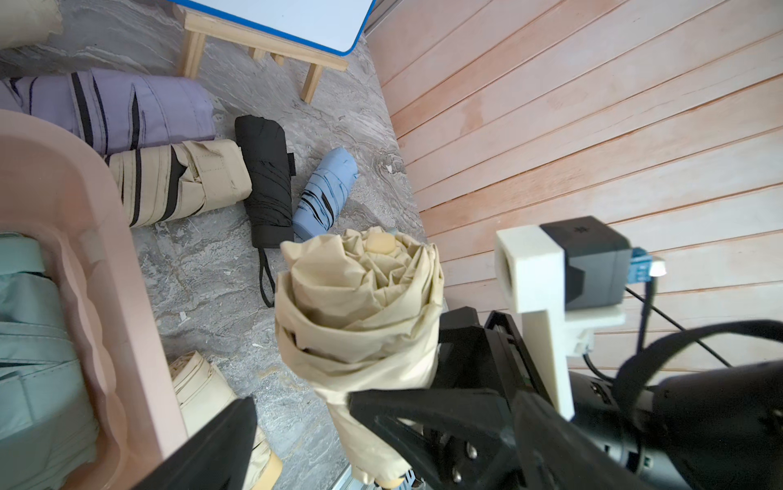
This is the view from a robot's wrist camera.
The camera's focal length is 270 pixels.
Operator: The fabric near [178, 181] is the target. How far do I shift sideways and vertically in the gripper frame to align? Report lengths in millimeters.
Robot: Move 189 mm left and 28 mm up.
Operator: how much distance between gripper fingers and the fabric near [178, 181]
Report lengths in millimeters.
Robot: 268 mm in a straight line.
